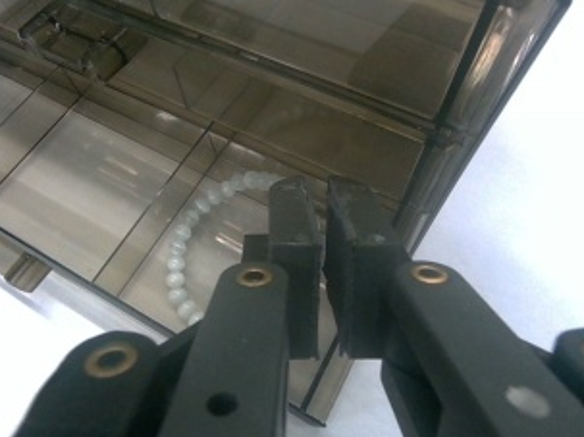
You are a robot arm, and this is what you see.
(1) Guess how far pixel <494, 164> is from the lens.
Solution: Roughly 163 mm.
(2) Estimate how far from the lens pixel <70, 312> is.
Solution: That's 139 mm.
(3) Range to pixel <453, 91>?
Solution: It's roughly 75 mm from the lens.
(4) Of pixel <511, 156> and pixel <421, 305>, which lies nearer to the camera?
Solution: Pixel <421, 305> is nearer.
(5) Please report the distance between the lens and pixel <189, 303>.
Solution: That's 138 mm.
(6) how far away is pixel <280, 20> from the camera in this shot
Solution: That's 84 mm.
